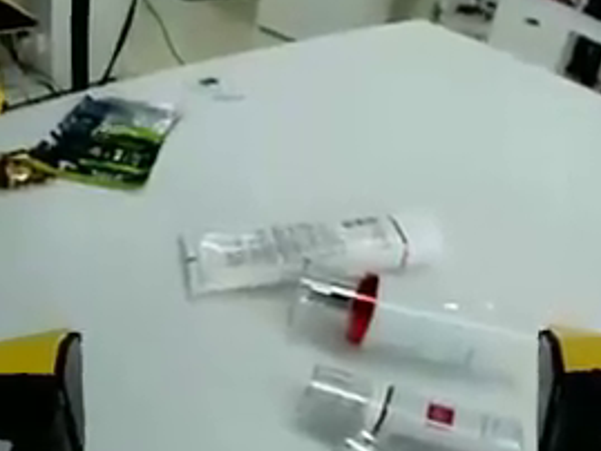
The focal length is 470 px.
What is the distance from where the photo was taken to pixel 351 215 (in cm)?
39.9

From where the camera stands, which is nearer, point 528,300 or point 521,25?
point 528,300

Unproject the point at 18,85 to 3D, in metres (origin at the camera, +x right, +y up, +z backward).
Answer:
(-1.257, 0.560, -1.761)

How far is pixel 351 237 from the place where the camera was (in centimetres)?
33.1

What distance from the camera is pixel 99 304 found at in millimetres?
276

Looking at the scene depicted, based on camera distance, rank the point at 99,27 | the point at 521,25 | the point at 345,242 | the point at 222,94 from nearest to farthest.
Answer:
the point at 345,242
the point at 222,94
the point at 99,27
the point at 521,25

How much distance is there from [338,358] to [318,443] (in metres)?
0.061

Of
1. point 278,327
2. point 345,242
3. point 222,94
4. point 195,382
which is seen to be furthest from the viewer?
point 222,94

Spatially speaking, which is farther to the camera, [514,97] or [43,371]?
[514,97]

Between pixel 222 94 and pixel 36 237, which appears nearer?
pixel 36 237

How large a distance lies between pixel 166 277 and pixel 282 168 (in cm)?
17.4

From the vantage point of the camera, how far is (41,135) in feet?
1.299

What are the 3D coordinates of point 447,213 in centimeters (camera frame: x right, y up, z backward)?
(13.7, 0.9, -42.6)

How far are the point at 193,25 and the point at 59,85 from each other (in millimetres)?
1313

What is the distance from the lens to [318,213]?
392 mm

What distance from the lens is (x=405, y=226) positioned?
13.82 inches

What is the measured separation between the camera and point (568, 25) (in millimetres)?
1891

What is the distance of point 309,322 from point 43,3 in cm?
193.2

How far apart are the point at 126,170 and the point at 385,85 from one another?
0.413 metres

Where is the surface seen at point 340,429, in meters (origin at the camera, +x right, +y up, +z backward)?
(0.021, -0.113, -0.241)

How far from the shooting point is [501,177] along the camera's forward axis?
0.500 metres

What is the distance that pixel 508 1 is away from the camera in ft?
6.603

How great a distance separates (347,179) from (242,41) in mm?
2610
